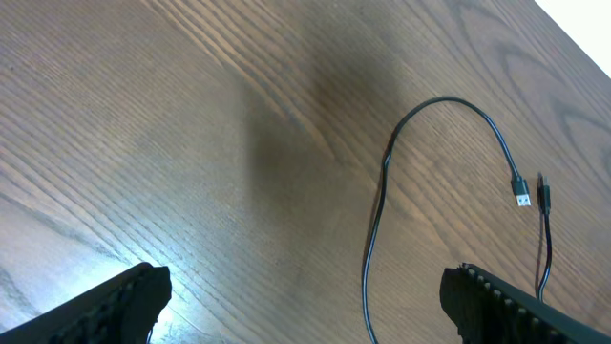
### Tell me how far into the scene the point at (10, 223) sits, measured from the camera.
Around 23.4 cm

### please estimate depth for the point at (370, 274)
Around 30.4 cm

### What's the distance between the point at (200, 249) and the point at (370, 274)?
Around 16.3 cm

